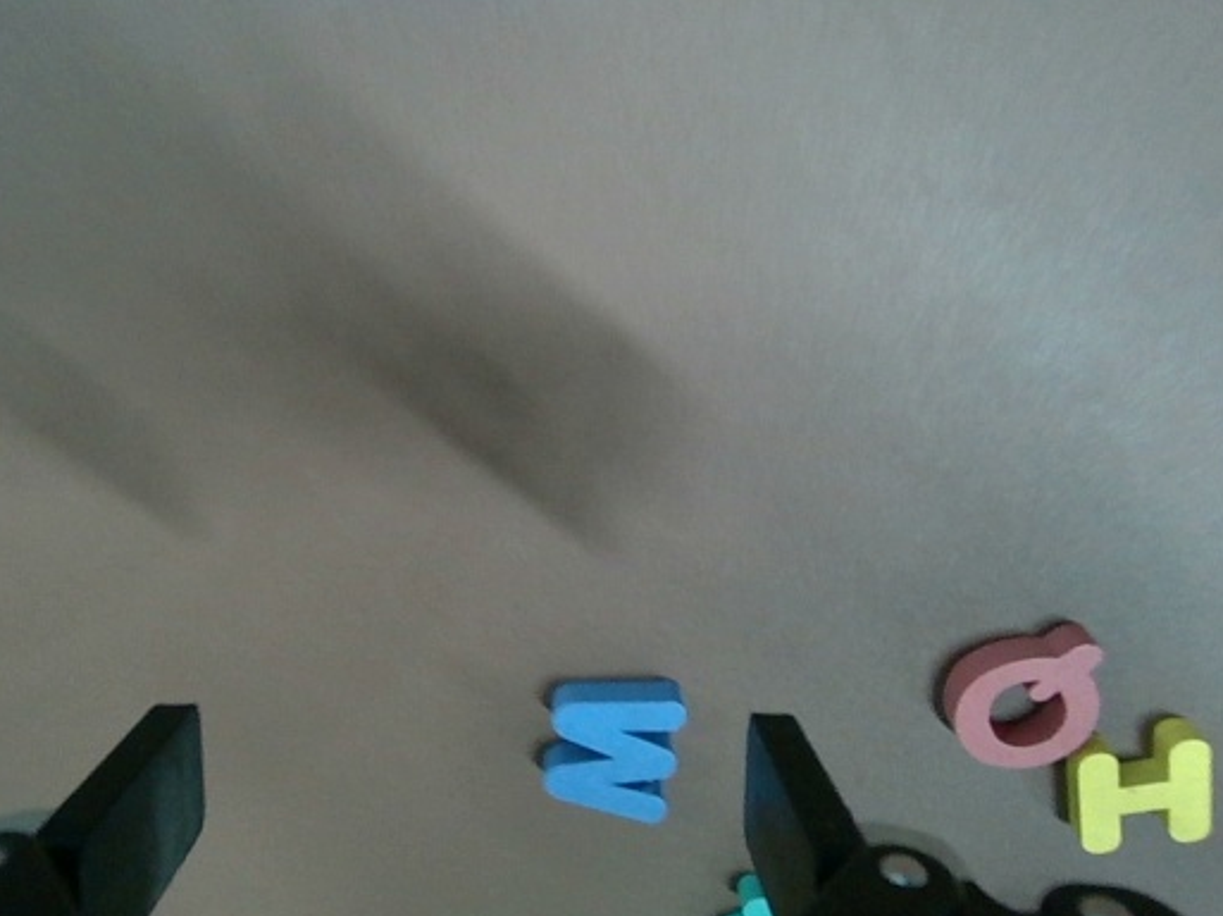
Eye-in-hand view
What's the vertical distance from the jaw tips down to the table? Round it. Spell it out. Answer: Five centimetres
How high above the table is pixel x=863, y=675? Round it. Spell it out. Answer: Zero centimetres
